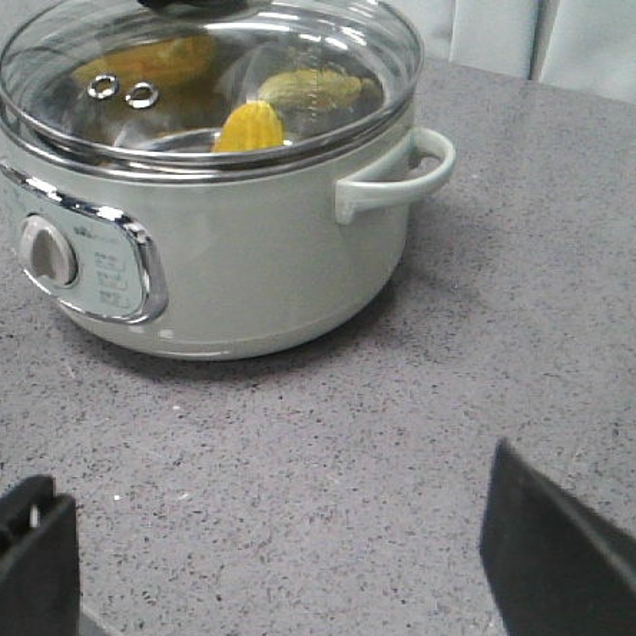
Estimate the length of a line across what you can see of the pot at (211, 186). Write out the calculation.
Physical span ≈ 22.5 cm
Opposite edges: (5, 179), (447, 179)
Span in pixels = 447 − 5 = 442 px
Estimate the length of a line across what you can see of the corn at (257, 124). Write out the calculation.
Physical span ≈ 4.0 cm
Opposite edges: (221, 130), (280, 121)
Span in pixels = √((280 − 221)² + (130 − 121)²) = 60 px
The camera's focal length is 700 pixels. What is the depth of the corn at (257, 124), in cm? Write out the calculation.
Depth = focal length × physical span ÷ span in pixels = 700 × 4.0 ÷ 60 = 46.7 cm
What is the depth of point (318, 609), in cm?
31.0
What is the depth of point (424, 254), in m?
0.497
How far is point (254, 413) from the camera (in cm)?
39.3
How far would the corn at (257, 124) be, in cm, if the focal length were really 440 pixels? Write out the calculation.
Depth = focal length × physical span ÷ span in pixels = 440 × 4.0 ÷ 60 = 29.3 cm
